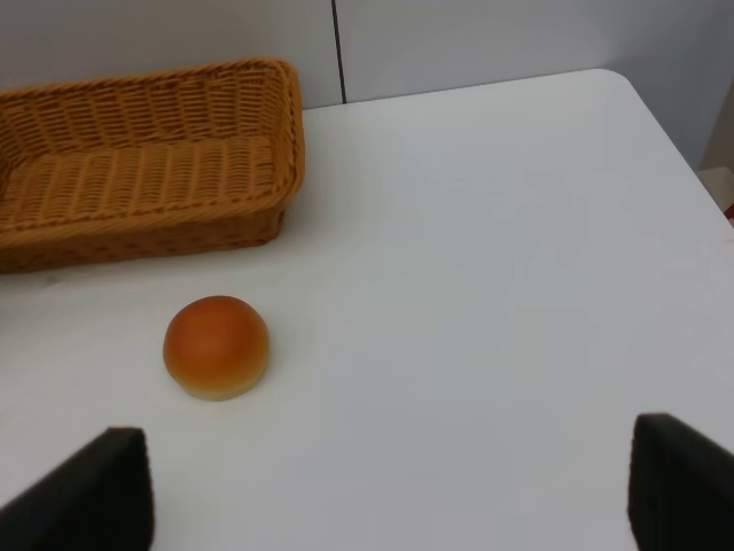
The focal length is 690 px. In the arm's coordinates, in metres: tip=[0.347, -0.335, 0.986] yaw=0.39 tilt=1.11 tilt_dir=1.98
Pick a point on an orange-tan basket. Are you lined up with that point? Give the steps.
Orange-tan basket: at (138, 224)
Spot straight below the gripper: below the picture
Gap right in the picture ≈ -0.169 m
Gap up in the picture ≈ 0.288 m
Picture right, in the arm's axes = (cos(yaw), sin(yaw)) = (cos(0.39), sin(0.39)) = (0.925, 0.380)
Picture up, in the arm's axes = (-sin(yaw), cos(yaw)) = (-0.380, 0.925)
Move = gap right · picture right + gap up · picture up = -0.169 · (0.925, 0.380) + 0.288 · (-0.380, 0.925) = (-0.266, 0.202) m
Target = tip + move = (0.347, -0.335) + (-0.266, 0.202) = (0.081, -0.133) m
Distance to move = √((-0.266)² + 0.202²) = 0.334 m
Lined up (within 0.02 m)? 0.334 ≥ 0.02, so no
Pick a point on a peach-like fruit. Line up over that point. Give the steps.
Peach-like fruit: at (216, 347)
Spot straight below the gripper: below the picture
Gap right in the picture ≈ -0.106 m
Gap up in the picture ≈ 0.192 m
Picture right, in the arm's axes = (cos(yaw), sin(yaw)) = (cos(0.39), sin(0.39)) = (0.925, 0.380)
Picture up, in the arm's axes = (-sin(yaw), cos(yaw)) = (-0.380, 0.925)
Move = gap right · picture right + gap up · picture up = -0.106 · (0.925, 0.380) + 0.192 · (-0.380, 0.925) = (-0.171, 0.137) m
Target = tip + move = (0.347, -0.335) + (-0.171, 0.137) = (0.176, -0.198) m
Distance to move = √((-0.171)² + 0.137²) = 0.219 m
Lined up already (within 0.02 m)? 0.219 ≥ 0.02, so no
